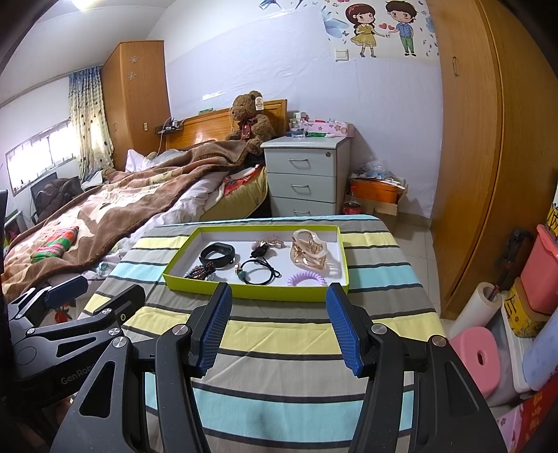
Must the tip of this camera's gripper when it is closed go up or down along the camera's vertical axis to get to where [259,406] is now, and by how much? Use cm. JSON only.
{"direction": "down", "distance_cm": 13.6}

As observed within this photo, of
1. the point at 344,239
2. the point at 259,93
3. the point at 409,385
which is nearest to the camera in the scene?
the point at 409,385

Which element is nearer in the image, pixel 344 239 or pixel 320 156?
pixel 344 239

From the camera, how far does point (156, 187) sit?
3.499 feet

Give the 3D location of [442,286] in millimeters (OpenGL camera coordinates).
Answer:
(751, -238, -743)

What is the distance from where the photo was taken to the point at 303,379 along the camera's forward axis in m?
0.19

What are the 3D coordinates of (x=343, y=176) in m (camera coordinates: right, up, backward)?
(0.375, 0.326, -1.152)

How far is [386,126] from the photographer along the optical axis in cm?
112.2

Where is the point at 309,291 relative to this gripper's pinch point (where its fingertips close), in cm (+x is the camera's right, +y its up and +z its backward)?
(3.9, -3.6, -13.5)

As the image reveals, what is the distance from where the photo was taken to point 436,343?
0.06 m

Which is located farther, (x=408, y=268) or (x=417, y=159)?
(x=417, y=159)

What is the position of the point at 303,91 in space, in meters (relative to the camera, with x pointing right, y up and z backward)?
(0.179, 1.000, -1.254)

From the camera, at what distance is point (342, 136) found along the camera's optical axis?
1128mm

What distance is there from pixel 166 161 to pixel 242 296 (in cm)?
140.6

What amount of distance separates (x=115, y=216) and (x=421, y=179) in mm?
1711

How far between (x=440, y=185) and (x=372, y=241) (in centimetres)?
106.0

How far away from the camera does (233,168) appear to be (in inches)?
44.30

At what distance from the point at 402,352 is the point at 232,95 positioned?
1.93 meters

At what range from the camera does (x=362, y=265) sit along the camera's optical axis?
330 mm

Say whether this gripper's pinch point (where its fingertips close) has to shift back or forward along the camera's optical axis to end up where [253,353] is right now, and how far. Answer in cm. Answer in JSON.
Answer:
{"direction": "forward", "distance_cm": 9.0}

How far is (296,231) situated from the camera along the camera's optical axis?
396 millimetres

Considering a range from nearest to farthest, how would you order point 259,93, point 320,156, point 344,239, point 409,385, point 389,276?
point 409,385, point 389,276, point 344,239, point 320,156, point 259,93

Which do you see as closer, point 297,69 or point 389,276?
point 389,276

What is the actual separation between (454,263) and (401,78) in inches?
44.53

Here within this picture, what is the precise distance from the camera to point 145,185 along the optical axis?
1.18 meters

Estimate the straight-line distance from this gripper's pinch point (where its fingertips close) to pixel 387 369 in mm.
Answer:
83

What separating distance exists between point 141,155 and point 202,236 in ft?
6.20
